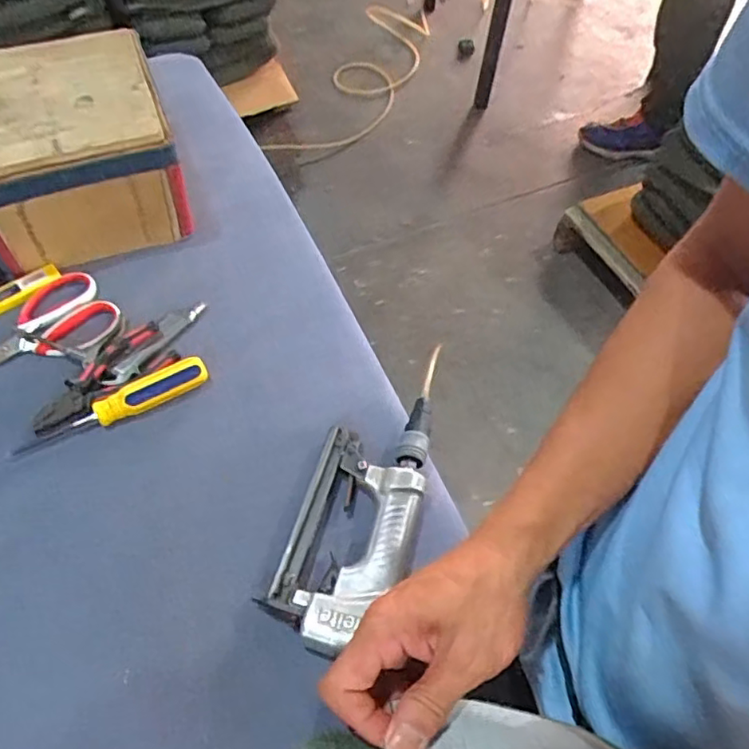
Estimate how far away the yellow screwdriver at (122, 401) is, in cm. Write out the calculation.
Edges: (11, 456), (205, 364)
True span across the line of sight: about 20.9 cm
Apparent span = sqrt((205 - 11)^2 + (456 - 364)^2) = 215 px
Focal length: about 610 px
Depth = focal length * true span / apparent span = 610 * 20.9 / 215 = 59.3 cm
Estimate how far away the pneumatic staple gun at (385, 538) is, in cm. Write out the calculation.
Edges: (425, 397), (310, 651)
True span across the line of sight: about 24.5 cm
Apparent span = sqrt((425 - 310)^2 + (651 - 397)^2) = 279 px
Depth = focal length * true span / apparent span = 610 * 24.5 / 279 = 53.6 cm
